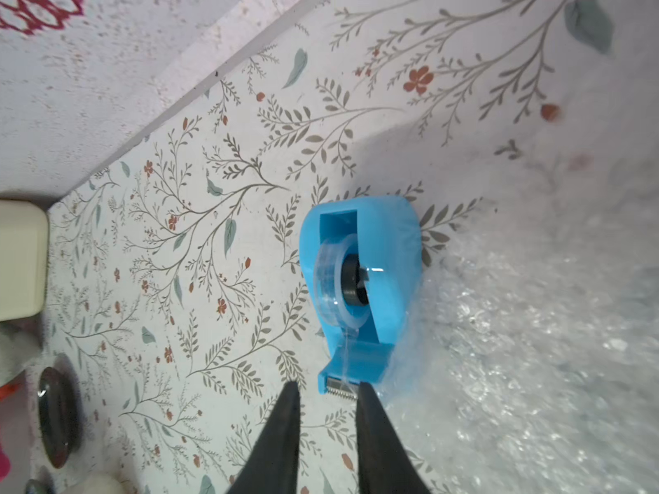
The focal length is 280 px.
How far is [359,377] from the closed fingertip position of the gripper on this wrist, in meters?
0.043

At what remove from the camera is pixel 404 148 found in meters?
0.159

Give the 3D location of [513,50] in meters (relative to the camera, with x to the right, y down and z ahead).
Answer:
(0.088, -0.087, 0.130)

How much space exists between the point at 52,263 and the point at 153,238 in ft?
1.206

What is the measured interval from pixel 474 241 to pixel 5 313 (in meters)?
0.738

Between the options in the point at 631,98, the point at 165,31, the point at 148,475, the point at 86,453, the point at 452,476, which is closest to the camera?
the point at 631,98

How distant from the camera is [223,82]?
0.788ft

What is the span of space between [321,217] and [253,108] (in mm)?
134

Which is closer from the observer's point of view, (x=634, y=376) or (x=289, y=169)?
(x=634, y=376)

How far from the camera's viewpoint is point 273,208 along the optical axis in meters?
0.213

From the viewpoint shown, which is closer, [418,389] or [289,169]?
[418,389]

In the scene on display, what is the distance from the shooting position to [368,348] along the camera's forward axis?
0.146 metres

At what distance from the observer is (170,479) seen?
0.992 feet

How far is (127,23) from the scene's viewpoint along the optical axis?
0.747ft

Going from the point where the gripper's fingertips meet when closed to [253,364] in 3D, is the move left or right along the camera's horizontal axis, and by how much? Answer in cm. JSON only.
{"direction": "left", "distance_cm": 6.3}

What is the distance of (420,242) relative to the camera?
0.152 m

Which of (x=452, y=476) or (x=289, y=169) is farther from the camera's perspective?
(x=289, y=169)

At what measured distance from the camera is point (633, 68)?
0.110m

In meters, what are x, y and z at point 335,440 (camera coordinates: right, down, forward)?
(0.004, 0.123, 0.190)

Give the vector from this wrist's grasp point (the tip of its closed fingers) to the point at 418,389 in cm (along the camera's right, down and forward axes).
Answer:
(5.1, 2.6, 6.2)

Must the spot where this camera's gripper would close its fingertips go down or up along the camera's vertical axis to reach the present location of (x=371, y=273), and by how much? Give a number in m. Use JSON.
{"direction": "up", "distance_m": 0.038}

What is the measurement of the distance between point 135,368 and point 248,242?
0.249m

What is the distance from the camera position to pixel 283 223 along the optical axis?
208 millimetres

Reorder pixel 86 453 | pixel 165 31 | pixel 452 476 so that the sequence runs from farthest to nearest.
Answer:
1. pixel 86 453
2. pixel 165 31
3. pixel 452 476

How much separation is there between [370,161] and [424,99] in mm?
42

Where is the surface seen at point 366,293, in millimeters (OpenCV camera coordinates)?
(18, 21, 134)

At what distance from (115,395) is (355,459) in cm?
36.3
